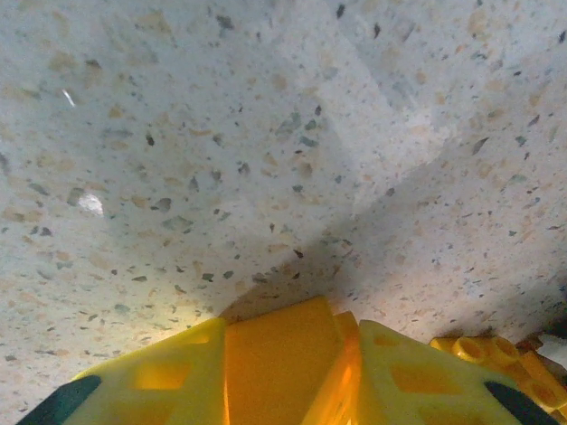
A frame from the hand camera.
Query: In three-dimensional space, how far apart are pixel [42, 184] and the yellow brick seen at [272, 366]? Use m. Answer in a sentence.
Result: Taking depth into account, pixel [42, 184] and the yellow brick seen at [272, 366] are 0.058 metres apart.
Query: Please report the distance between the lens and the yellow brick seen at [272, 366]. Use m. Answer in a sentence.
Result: The yellow brick seen at [272, 366] has a depth from the camera of 0.078 metres.
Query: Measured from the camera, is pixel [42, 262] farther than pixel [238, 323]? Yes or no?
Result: no
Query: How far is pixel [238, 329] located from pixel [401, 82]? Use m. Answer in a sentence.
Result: The direct distance between pixel [238, 329] and pixel [401, 82] works out to 0.064 metres.
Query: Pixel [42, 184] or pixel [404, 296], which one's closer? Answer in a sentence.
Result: The nearer to the camera, of pixel [404, 296] and pixel [42, 184], is pixel [42, 184].
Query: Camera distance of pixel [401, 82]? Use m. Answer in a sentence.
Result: From the viewpoint of this photo, pixel [401, 82] is 0.063 metres away.
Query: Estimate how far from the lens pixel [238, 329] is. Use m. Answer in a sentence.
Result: Pixel [238, 329] sits 0.084 metres from the camera.
